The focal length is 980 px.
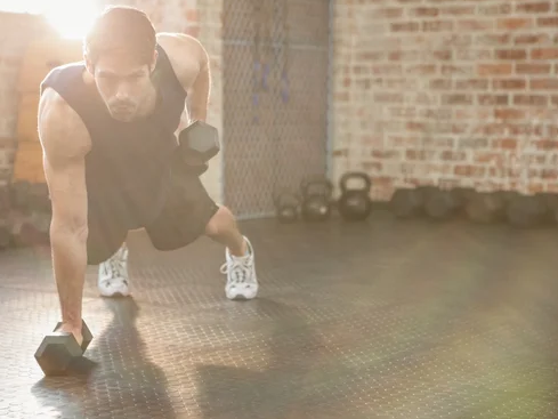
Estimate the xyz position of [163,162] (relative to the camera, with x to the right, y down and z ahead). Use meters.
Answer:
(-0.35, -0.14, 3.02)

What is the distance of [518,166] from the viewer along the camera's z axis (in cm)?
595

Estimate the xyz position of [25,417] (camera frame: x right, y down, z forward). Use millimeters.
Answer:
(-592, 486, 2309)

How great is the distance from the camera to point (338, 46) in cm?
652

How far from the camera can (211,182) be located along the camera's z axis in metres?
5.68

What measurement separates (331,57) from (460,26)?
0.90 m

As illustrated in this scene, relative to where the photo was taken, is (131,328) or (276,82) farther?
(276,82)

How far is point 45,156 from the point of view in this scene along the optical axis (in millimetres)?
2741

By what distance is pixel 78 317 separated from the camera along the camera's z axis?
2816mm

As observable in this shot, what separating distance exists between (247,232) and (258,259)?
0.89 metres

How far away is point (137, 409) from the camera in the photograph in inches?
94.0

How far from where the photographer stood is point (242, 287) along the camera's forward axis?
3.66 meters

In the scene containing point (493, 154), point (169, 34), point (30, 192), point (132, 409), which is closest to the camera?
point (132, 409)

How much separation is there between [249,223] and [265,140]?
0.56 meters

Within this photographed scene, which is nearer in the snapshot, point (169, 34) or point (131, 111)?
point (131, 111)

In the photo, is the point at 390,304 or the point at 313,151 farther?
the point at 313,151

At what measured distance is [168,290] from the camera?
3.84m

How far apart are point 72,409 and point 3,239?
8.11 ft

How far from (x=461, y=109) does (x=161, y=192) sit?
3.46 m

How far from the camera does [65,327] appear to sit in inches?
110

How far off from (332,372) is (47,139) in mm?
1003

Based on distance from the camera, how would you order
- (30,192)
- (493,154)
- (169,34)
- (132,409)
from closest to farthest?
(132,409) → (169,34) → (30,192) → (493,154)

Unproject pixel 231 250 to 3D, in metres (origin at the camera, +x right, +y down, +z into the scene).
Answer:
(-0.18, 0.15, 3.61)
